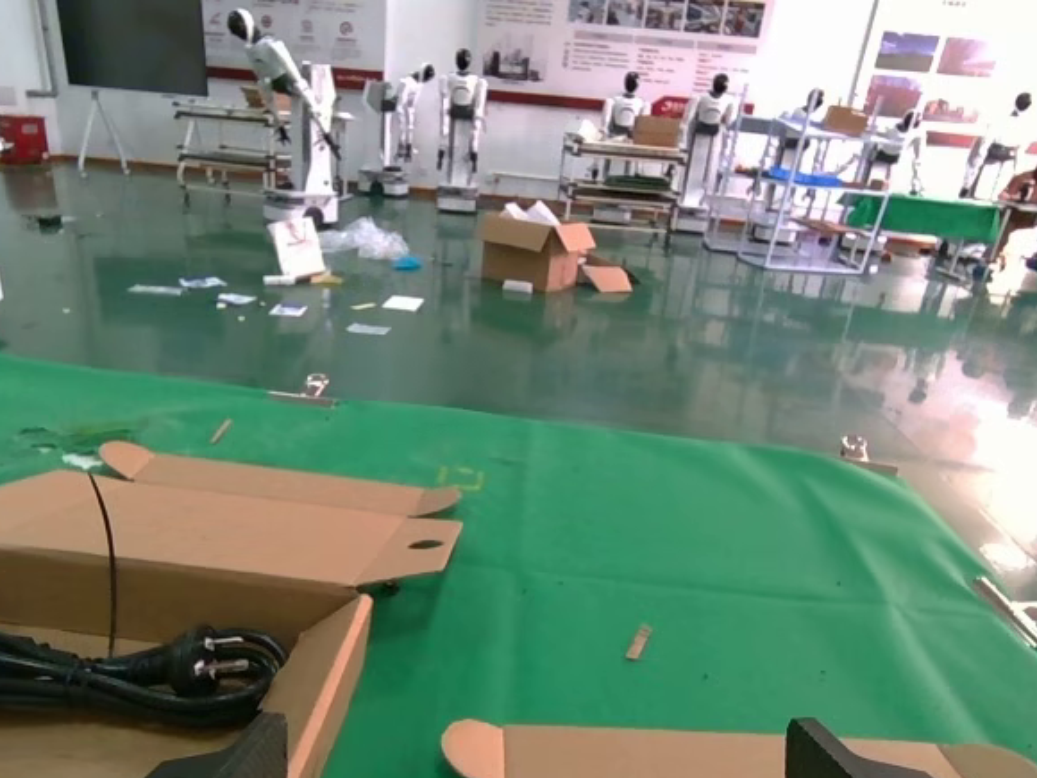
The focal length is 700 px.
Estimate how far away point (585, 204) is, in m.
5.897
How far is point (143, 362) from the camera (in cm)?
285.3
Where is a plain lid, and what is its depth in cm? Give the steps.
Location: (143, 465)
Edges: (103, 458), (453, 507)
Apparent size = √((453 − 103)² + (507 − 458)²) = 353 px
Actual size ≈ 29.3 cm
Distance from the camera = focal length × actual size ÷ apparent size = 700 × 29.3 ÷ 353 = 58.1 cm
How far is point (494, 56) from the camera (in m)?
5.715
